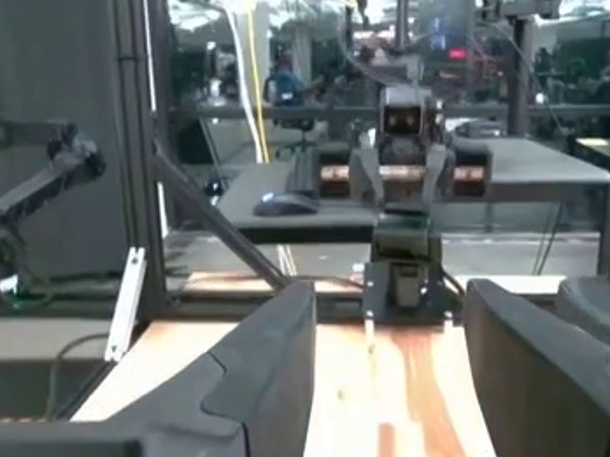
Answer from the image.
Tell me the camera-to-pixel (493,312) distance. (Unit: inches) 3.5 inches.
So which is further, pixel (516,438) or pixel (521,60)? Pixel (521,60).
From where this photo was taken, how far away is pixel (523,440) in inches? 3.1 inches.
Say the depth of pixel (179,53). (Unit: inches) 142.4 inches.
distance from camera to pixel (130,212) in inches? 30.8 inches.
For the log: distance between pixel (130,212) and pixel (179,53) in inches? 121.6 inches.
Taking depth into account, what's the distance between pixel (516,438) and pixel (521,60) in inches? 61.5 inches.
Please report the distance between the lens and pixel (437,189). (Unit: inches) 23.7 inches.
